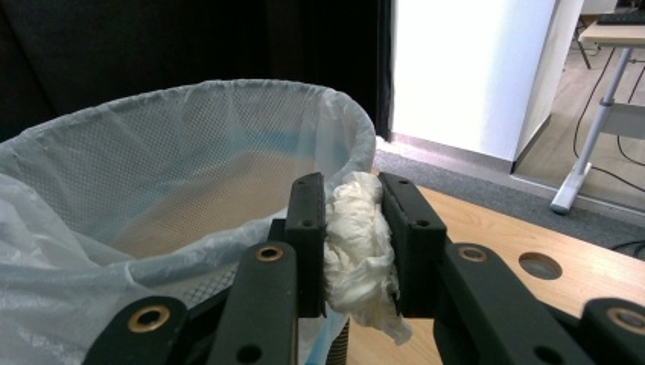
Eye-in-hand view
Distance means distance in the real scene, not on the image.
(1) Work out how far pixel (183, 291) is from pixel (536, 212).
Solution: roughly 1.713m
(2) What is the Euclidean distance between pixel (46, 289) and pixel (166, 130)?
Solution: roughly 0.212m
(3) i need the depth for pixel (183, 291)
Solution: roughly 0.121m
